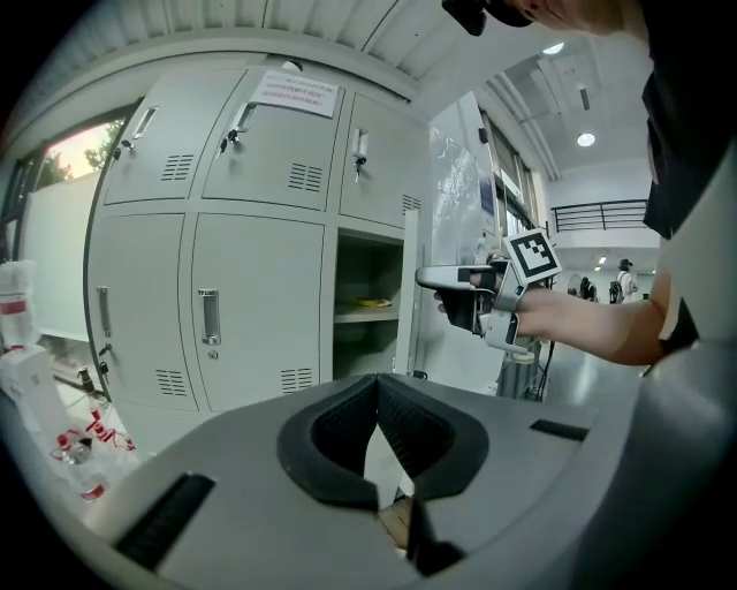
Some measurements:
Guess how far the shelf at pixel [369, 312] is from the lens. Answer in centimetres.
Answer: 52 centimetres
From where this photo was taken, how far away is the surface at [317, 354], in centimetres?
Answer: 37 centimetres
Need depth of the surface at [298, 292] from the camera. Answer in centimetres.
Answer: 34 centimetres
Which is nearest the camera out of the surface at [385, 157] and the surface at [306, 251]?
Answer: the surface at [306, 251]
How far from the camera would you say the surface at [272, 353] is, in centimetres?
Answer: 33 centimetres
